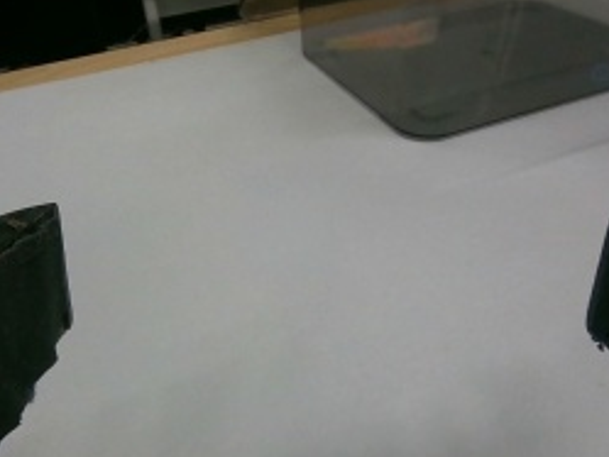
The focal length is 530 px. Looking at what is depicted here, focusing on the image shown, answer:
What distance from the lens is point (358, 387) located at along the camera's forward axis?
0.590 feet

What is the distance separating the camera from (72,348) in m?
0.196

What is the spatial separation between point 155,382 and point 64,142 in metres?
0.191

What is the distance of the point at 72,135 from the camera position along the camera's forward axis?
319 mm

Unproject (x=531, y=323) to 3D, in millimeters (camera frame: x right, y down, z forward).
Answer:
(82, 35, 198)

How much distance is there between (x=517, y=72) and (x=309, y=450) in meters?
0.226

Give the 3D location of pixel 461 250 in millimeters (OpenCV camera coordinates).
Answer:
(66, 9, 229)

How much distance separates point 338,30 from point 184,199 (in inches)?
5.87

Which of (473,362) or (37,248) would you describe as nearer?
(37,248)

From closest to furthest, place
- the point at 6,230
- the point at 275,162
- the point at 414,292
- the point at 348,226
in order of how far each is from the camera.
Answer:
the point at 6,230, the point at 414,292, the point at 348,226, the point at 275,162

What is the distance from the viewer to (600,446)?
16.3 cm

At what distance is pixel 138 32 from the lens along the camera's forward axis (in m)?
1.637

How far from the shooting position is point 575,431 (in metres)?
0.167

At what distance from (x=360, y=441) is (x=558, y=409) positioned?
6.4cm

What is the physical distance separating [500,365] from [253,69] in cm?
27.4

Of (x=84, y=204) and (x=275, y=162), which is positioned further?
(x=275, y=162)

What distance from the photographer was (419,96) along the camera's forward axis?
0.280 metres

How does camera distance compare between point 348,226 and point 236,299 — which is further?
point 348,226

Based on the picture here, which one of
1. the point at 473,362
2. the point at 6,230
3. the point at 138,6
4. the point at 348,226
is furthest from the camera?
the point at 138,6

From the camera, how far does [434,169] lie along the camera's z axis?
274mm

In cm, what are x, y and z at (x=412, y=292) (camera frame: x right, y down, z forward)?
(4.2, 2.5, 21.2)

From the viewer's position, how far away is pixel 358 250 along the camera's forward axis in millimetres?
231

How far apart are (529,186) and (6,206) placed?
263 mm
